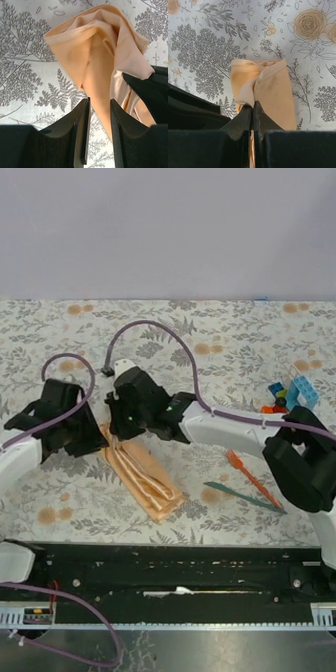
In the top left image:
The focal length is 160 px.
Question: Looking at this photo, what's the depth of the end gapes at column 103, row 44? [inches]
Answer: 6.4 inches

